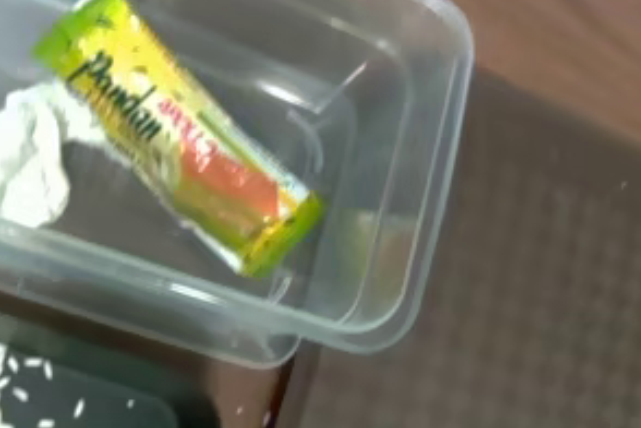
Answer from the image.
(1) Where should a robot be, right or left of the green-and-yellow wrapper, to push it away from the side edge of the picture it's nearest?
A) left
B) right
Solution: A
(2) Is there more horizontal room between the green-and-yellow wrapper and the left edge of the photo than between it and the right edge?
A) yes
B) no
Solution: B
